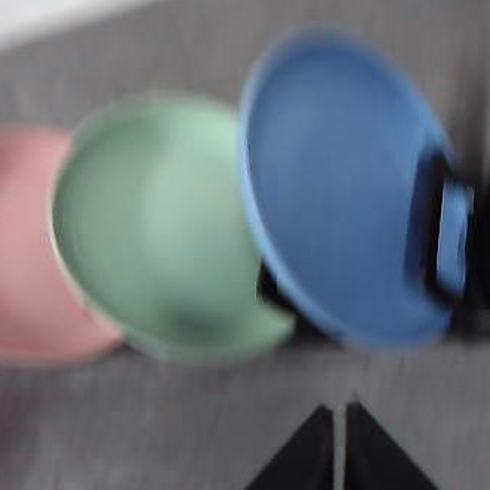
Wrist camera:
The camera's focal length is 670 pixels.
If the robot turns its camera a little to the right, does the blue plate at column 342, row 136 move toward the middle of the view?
yes
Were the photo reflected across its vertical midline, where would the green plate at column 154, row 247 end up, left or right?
right
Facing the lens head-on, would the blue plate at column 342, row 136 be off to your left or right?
left
